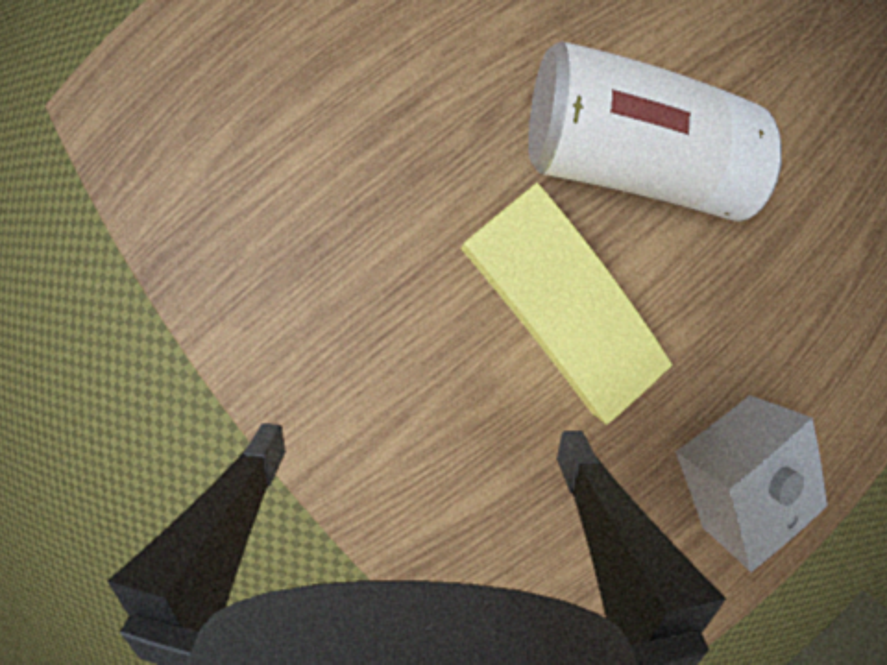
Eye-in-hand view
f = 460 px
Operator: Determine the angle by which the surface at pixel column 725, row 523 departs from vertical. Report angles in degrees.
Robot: ~0 degrees
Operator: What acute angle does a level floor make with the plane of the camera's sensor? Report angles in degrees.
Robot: ~5 degrees
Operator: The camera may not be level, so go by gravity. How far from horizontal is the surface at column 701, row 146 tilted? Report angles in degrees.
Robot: ~25 degrees
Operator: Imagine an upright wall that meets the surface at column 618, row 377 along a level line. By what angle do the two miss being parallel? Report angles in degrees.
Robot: ~90 degrees
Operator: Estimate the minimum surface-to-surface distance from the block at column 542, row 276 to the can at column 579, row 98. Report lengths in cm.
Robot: ~0.5 cm
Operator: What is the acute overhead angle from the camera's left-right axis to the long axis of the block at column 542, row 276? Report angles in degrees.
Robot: ~50 degrees
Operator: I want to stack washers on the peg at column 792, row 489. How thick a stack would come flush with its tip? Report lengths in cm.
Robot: ~1.0 cm
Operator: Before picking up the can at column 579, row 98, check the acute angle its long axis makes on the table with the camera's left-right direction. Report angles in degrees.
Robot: ~8 degrees
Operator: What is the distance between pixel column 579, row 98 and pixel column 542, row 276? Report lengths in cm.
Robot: ~8.3 cm
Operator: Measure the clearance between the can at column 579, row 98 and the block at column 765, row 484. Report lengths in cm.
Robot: ~10.7 cm
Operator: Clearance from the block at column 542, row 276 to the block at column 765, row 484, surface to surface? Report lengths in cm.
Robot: ~5.9 cm
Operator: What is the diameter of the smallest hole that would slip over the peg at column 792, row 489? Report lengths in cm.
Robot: ~1.8 cm
